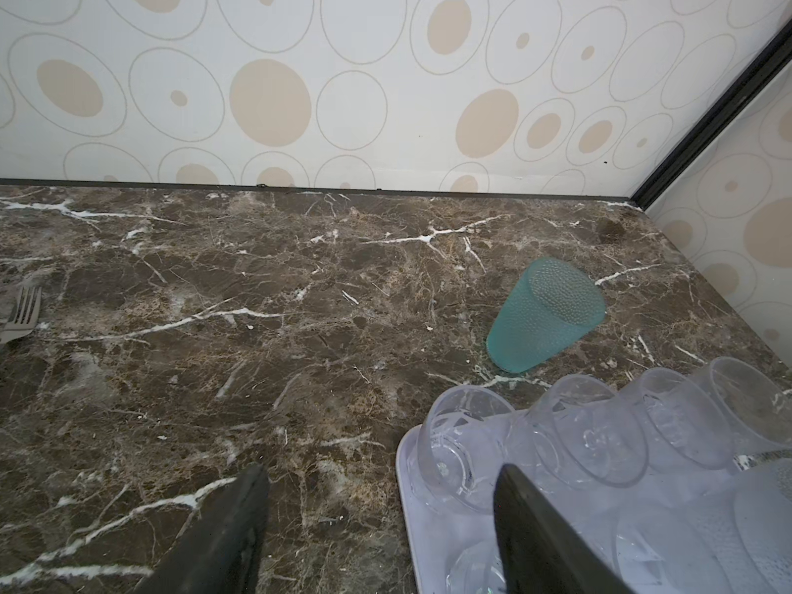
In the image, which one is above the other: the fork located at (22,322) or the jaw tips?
The fork located at (22,322).
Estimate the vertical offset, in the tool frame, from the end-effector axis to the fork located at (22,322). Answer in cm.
Down 7.6 centimetres.
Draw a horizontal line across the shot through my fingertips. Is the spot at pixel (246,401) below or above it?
Above.
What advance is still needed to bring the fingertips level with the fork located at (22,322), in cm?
21.7 centimetres.
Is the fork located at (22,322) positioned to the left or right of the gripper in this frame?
Left.
